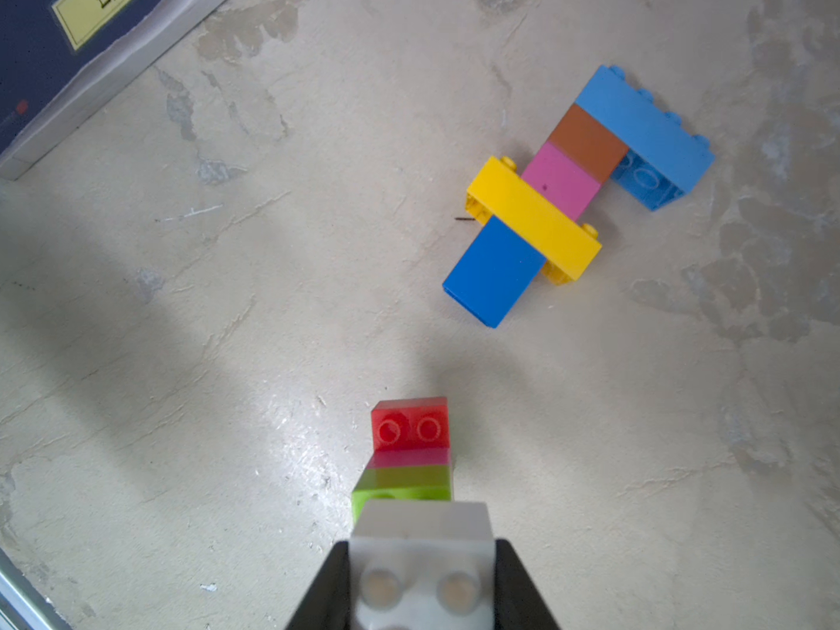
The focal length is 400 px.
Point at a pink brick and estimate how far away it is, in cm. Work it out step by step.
Location: (553, 175)
Opposite edges: (533, 159), (588, 203)
Size in the image = sqrt((588 - 533)**2 + (203 - 159)**2) = 70 px
Physical size ~ 3.1 cm
Depth = focal length * physical size / size in the image = 400 * 3.1 / 70 = 17.7 cm
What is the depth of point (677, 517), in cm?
21.5
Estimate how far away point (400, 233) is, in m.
0.217
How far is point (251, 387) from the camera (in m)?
0.226
